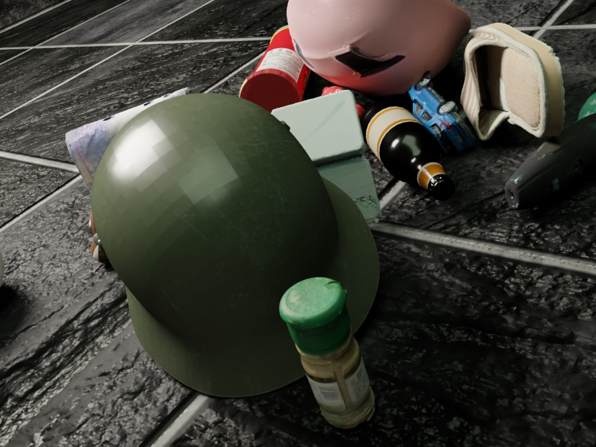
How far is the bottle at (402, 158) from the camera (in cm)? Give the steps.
Edge pixels: (364, 108), (452, 195)
Actual span across the line of sight ≈ 13.0 cm
Apparent span = √((452 - 364)² + (195 - 108)²) = 124 px
Focal length ≈ 610 px
Distance = focal length · actual span / apparent span = 610 · 13.0 / 124 = 64.0 cm
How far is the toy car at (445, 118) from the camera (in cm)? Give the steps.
Edge pixels: (414, 84), (467, 149)
Actual span across the line of sight ≈ 9.5 cm
Apparent span = √((467 - 414)² + (149 - 84)²) = 84 px
Distance = focal length · actual span / apparent span = 610 · 9.5 / 84 = 69.0 cm
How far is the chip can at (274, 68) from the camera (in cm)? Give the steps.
Edge pixels: (287, 26), (243, 98)
Actual span across the line of sight ≈ 12.6 cm
Apparent span = √((287 - 243)² + (98 - 26)²) = 84 px
Distance = focal length · actual span / apparent span = 610 · 12.6 / 84 = 91.5 cm
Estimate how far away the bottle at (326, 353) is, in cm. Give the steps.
Edge pixels: (302, 280), (362, 423)
Actual span across the line of sight ≈ 10.2 cm
Apparent span = √((362 - 302)² + (423 - 280)²) = 155 px
Distance = focal length · actual span / apparent span = 610 · 10.2 / 155 = 40.1 cm
